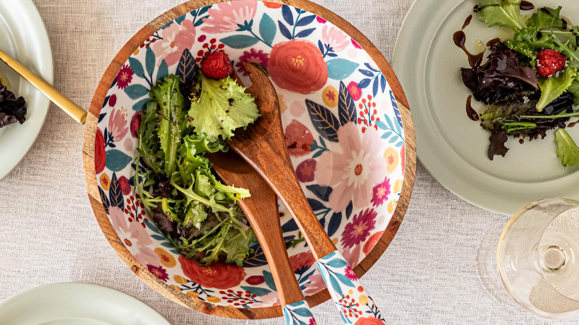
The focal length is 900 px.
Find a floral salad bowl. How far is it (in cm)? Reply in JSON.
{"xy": [316, 133], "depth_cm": 82.6}
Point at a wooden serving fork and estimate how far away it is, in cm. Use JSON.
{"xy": [321, 246], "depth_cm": 72.9}
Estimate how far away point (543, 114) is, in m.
0.83
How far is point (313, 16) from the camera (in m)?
0.75
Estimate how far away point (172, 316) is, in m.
0.86
